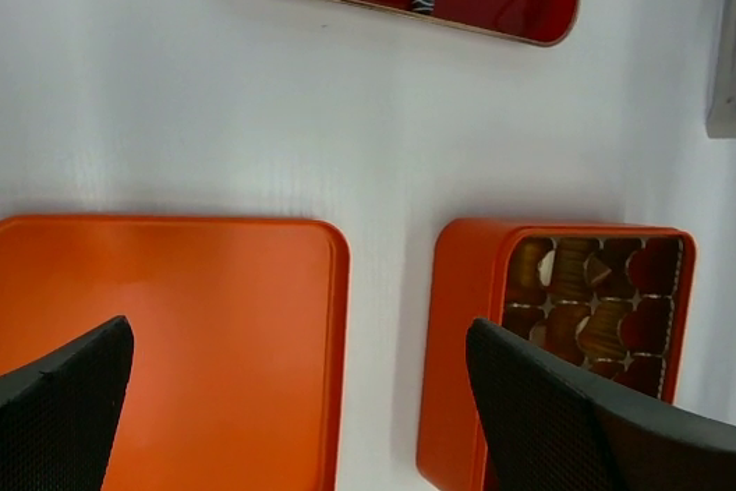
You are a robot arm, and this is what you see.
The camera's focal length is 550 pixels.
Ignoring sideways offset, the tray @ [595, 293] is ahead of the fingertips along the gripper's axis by 5 inches.
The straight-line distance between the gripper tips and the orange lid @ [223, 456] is 7 inches.
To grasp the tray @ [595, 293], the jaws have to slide right.
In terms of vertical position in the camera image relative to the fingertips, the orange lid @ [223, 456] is further down.
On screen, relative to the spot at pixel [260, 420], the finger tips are higher.
